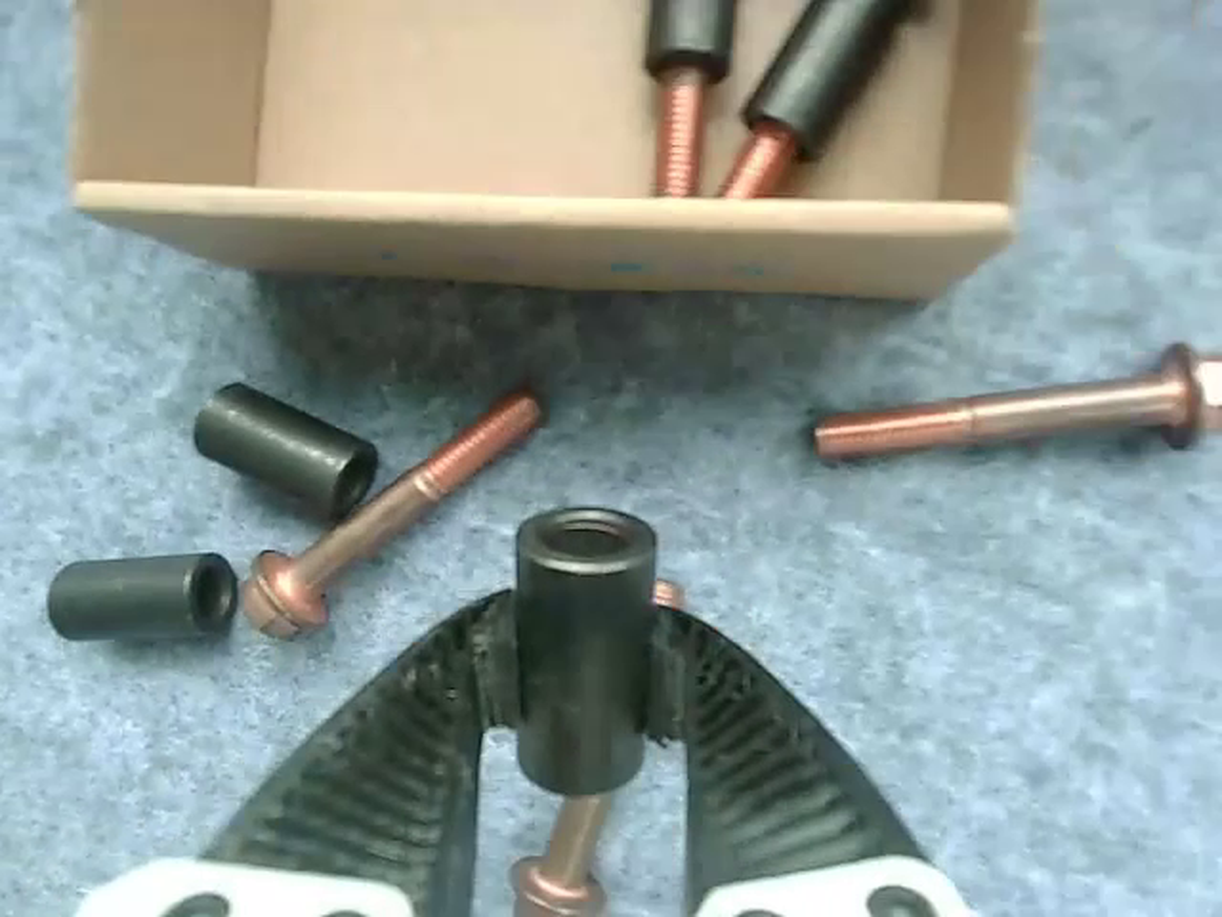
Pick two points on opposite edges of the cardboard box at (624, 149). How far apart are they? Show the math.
Actual span ~ 15.2 cm
Opposite edges: (75, 149), (1022, 149)
Apparent span = 1022 - 75 = 947 px
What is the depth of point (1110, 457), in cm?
17.0
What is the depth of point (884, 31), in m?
0.163
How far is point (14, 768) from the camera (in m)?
0.206
